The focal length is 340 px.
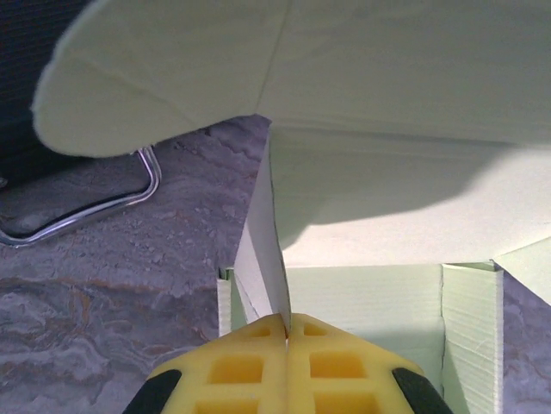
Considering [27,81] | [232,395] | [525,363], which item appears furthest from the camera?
[525,363]

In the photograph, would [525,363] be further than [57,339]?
Yes

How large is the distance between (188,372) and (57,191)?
0.210 metres

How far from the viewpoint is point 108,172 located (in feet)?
0.762

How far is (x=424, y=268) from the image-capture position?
21.2 centimetres

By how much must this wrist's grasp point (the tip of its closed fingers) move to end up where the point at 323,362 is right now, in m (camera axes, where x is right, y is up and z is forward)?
(0.008, 0.003, -0.023)

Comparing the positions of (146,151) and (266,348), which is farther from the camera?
(146,151)

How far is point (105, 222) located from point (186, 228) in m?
0.052

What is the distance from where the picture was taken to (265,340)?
75 mm

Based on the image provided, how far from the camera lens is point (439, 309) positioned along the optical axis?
21.2 cm

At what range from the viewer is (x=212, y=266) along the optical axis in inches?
8.84

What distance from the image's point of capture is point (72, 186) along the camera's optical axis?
0.738 feet

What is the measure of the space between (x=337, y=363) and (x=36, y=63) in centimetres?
21.1

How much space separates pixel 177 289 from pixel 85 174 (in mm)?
101

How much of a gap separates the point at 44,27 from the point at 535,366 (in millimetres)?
386

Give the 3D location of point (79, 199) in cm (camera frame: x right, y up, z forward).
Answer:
(-13.3, 0.5, 22.3)

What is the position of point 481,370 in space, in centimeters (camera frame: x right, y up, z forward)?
(11.3, -9.1, 18.7)

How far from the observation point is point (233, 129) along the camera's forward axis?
262mm

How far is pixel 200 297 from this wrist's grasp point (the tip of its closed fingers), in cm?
13.6

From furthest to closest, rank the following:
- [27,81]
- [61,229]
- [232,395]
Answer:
[61,229] → [27,81] → [232,395]

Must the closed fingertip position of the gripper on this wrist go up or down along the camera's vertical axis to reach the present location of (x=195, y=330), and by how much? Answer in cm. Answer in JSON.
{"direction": "down", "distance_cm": 4.1}

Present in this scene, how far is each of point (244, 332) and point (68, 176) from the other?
8.10 inches

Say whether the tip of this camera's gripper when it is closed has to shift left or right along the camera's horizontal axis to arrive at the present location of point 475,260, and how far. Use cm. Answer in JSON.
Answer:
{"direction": "right", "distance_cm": 11.7}

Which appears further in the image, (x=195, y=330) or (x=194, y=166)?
(x=194, y=166)

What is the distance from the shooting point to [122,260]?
215 millimetres

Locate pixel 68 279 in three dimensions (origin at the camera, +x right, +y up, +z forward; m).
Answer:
(-0.130, -0.044, 0.206)

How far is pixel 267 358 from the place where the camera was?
0.068m
